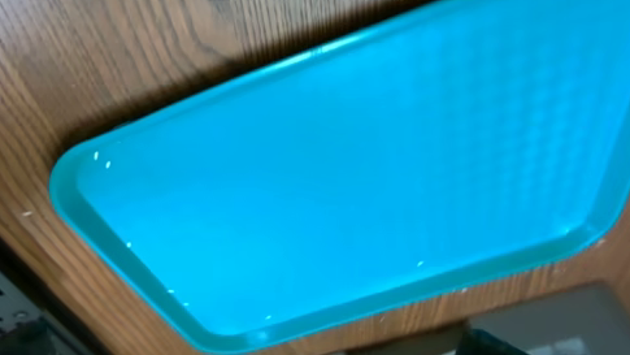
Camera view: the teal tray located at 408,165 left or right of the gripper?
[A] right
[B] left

A

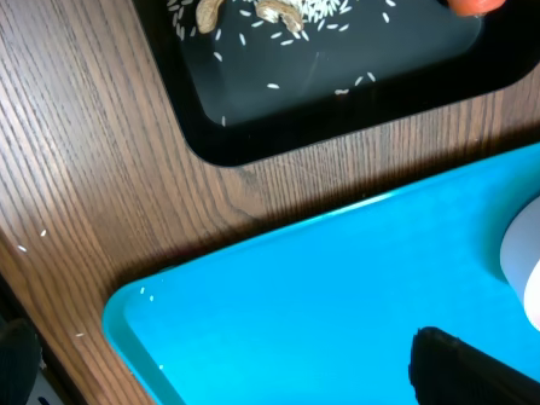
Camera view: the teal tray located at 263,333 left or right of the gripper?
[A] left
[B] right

B

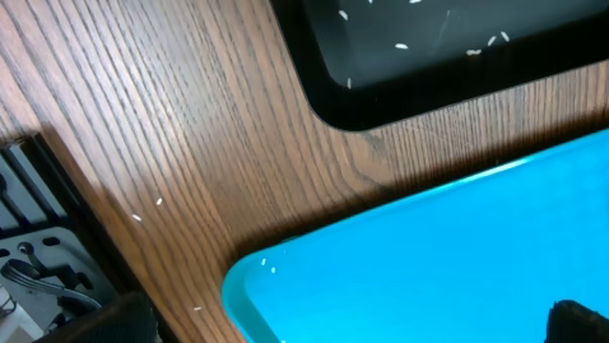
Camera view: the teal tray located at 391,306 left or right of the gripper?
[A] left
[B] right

B

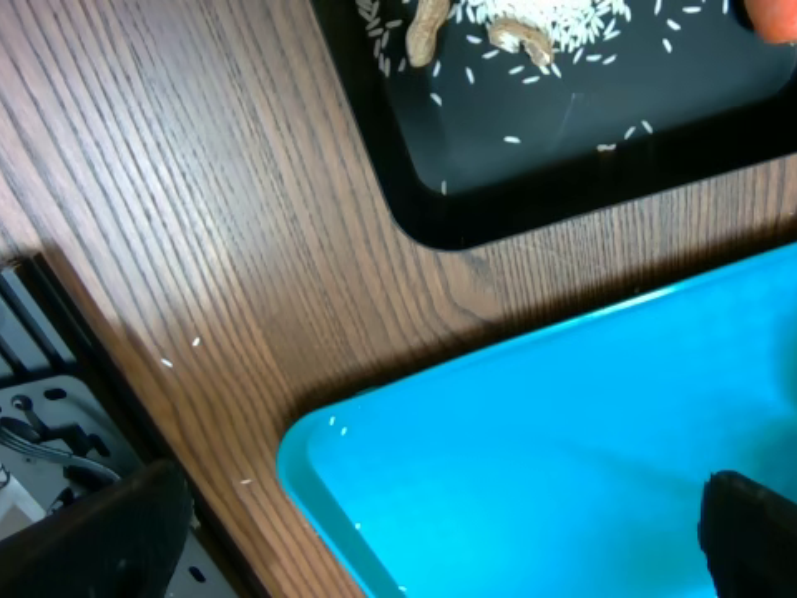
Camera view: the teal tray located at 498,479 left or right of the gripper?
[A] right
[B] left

A

